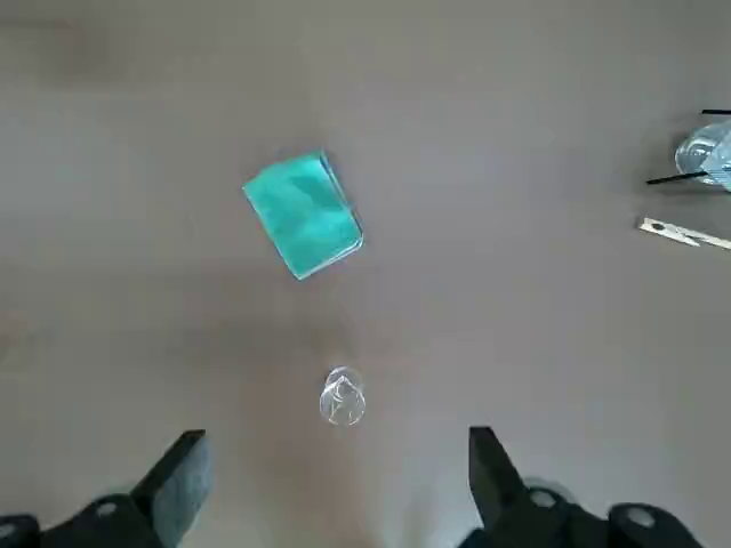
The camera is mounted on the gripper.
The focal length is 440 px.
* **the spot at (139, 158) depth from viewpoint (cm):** 59.1
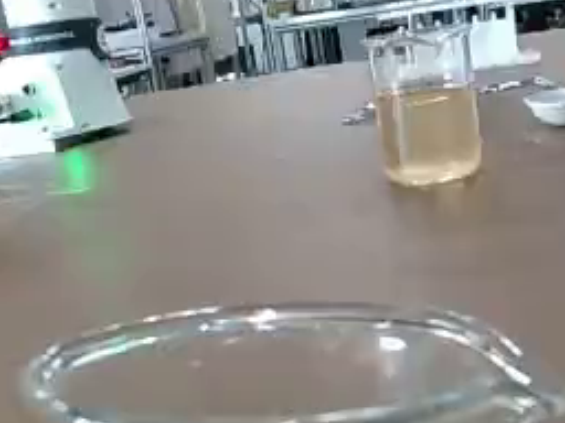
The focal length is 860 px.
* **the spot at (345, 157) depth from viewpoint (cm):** 72.9
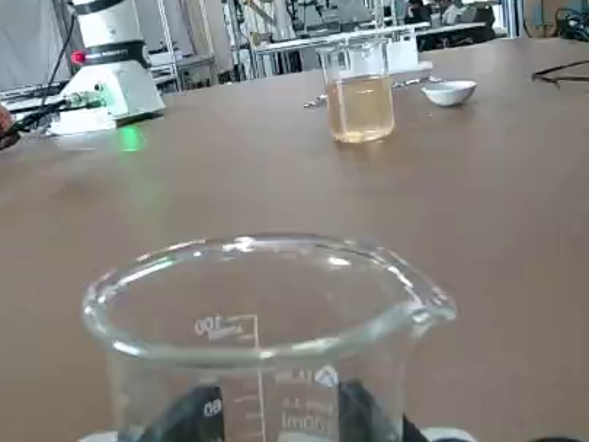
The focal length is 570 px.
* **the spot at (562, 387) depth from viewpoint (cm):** 17.8
